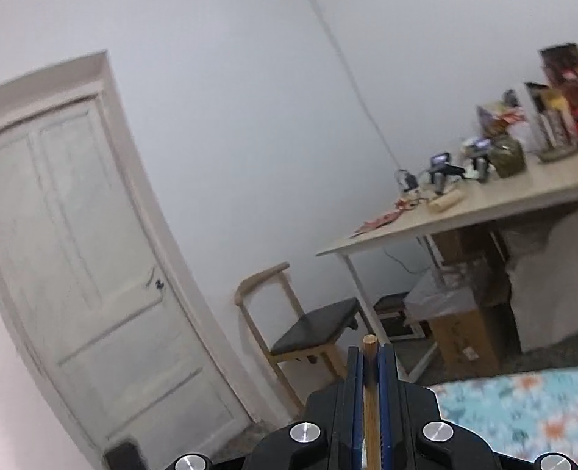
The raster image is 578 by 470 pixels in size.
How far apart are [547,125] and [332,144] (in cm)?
139.5

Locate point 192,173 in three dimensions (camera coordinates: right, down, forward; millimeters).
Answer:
(-464, -288, 1724)

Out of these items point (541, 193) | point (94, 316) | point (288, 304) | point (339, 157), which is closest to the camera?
point (541, 193)

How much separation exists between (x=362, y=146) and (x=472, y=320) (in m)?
1.511

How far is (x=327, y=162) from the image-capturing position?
221.2cm

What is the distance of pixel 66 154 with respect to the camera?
1597mm

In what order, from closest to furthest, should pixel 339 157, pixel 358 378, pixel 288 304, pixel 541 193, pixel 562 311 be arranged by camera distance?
pixel 358 378
pixel 541 193
pixel 562 311
pixel 288 304
pixel 339 157

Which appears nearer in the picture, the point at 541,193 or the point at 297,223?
the point at 541,193

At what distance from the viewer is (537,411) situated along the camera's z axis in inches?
15.14

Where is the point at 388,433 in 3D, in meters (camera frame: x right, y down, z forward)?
(0.021, 0.046, 0.077)

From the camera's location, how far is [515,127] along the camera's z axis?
1.344 m

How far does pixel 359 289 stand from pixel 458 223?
0.532 m

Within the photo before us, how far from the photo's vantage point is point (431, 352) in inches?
61.67

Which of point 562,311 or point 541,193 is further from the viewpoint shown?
point 562,311

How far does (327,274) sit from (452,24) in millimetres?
1645

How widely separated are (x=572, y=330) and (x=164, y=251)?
1814mm

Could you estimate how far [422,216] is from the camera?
1122mm

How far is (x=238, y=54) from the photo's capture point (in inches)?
79.40

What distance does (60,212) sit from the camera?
154.1 cm

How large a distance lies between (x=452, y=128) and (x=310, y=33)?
3.953 ft

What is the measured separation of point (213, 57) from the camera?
1.921 m

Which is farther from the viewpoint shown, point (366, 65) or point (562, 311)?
point (366, 65)

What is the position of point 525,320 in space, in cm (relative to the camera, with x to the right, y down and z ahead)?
(88.4, 31.7, 118.6)
